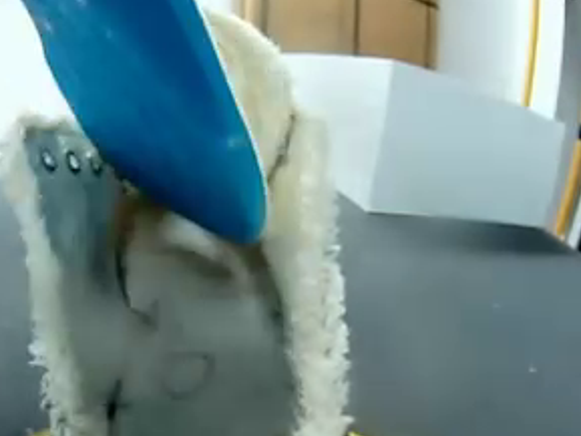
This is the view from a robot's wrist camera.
[request] Say the depth of point column 286, row 45. Report lengths in cm. Round it. Format: JSON
[reply] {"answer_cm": 139}
[request] What's the z-distance of point column 7, row 286 from the camera in cm? Round it. Format: JSON
[reply] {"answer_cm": 19}
[request] I want to know how far point column 320, row 314 is from the camera. Report lengths in cm. Round it. Format: JSON
[reply] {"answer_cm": 10}
[request] I want the one farther from the camera, point column 362, row 306 or point column 151, row 260. Format: JSON
[reply] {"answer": "point column 362, row 306"}
[request] Which one's further back, point column 517, row 47 or point column 477, row 77? Format: JSON
[reply] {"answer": "point column 477, row 77"}
